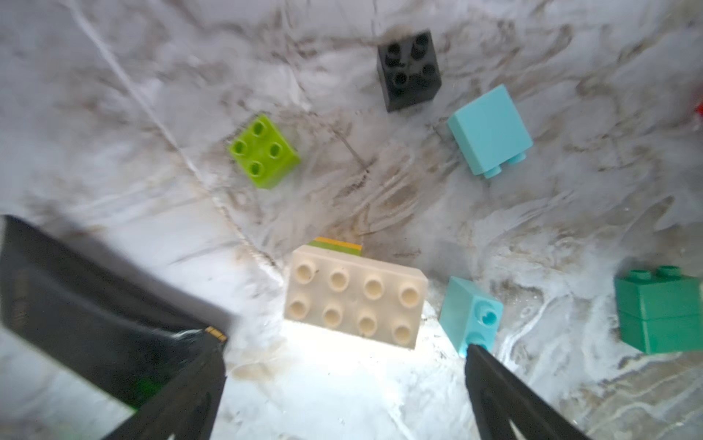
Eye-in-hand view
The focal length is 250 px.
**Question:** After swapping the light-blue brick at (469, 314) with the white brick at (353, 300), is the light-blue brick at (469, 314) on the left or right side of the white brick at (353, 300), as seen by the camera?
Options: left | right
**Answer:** left

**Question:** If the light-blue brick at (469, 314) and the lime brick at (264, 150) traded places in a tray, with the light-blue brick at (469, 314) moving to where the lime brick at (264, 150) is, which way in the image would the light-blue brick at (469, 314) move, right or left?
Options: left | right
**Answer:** left

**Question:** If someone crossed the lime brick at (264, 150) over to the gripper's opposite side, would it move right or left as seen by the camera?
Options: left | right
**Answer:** right

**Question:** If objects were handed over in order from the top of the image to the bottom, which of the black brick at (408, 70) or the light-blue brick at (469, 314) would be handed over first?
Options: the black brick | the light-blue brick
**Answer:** the black brick

